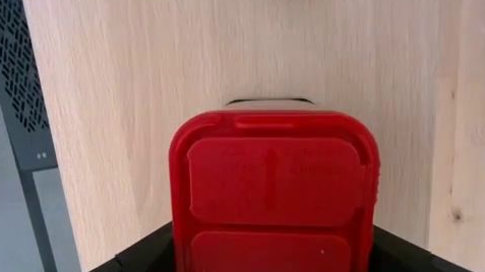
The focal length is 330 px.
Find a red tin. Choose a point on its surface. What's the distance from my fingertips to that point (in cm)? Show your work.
Where the fingertips would meet: at (267, 229), depth: about 11.0 cm
Red tin: at (275, 229), depth: about 7.7 cm
Forward = object depth - fingertip depth = 7.7 - 11.0 = -3.3 cm
Right of the fingertips: about -0.1 cm
Down from the fingertips: about -0.5 cm
Straight-line distance = sqrt(forward^2 + right^2 + down^2) = sqrt((-3.3)^2 + (-0.1)^2 + (-0.5)^2) = 3.3 cm
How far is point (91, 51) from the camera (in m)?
0.17
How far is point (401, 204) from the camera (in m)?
0.27
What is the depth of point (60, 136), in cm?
18.6
